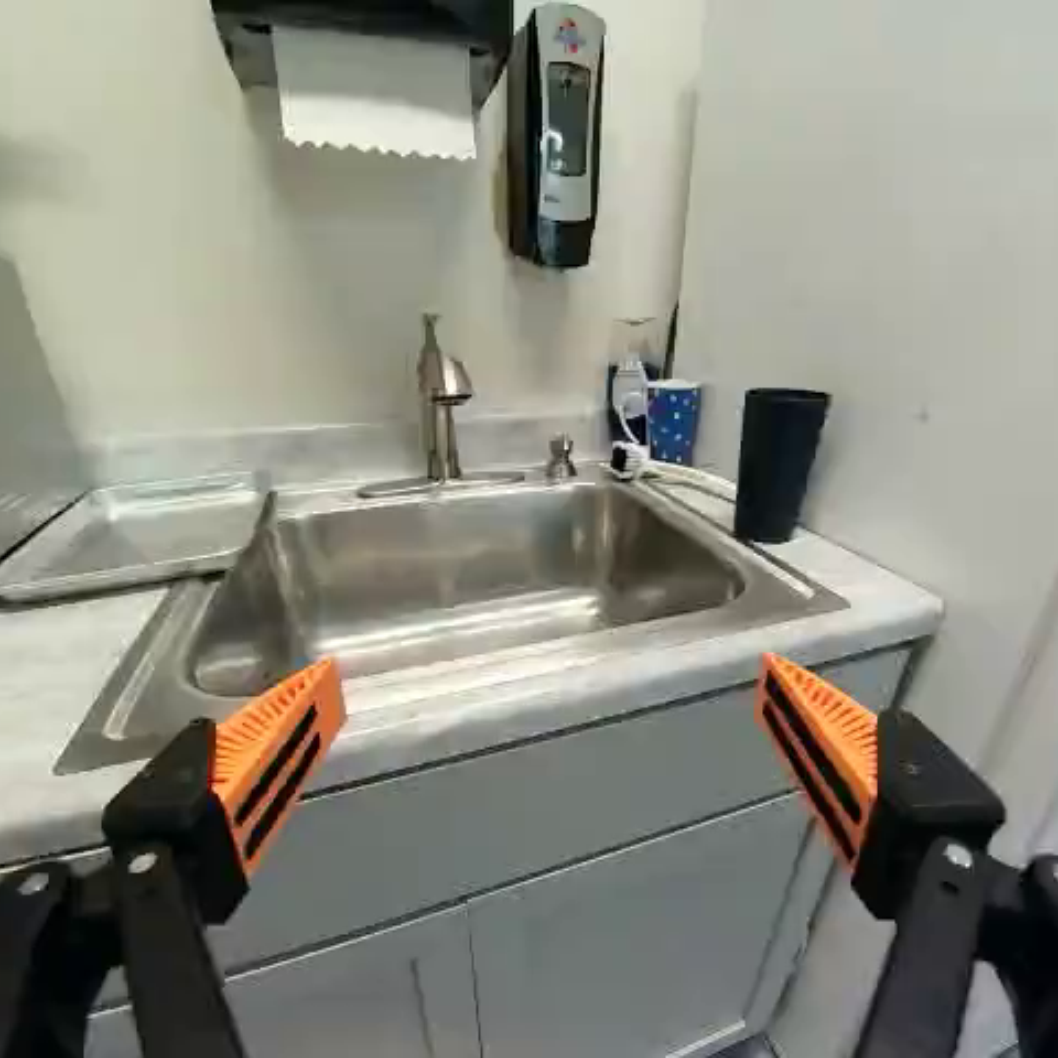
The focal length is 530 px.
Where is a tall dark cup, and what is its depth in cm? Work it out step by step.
Location: (776, 461)
Endpoints: (740, 462), (812, 469)
Apparent span = √((812 - 740)² + (469 - 462)²) = 72 px
True span ≈ 7.9 cm
Distance = focal length × true span / apparent span = 530 × 7.9 / 72 = 58.2 cm
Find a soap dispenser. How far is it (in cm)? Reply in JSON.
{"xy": [556, 135], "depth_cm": 70.2}
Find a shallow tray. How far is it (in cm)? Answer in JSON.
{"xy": [128, 536], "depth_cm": 67.5}
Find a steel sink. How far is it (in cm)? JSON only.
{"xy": [483, 576], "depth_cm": 84.3}
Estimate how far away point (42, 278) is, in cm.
66.2
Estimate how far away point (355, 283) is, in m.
0.780
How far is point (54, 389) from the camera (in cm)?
65.0
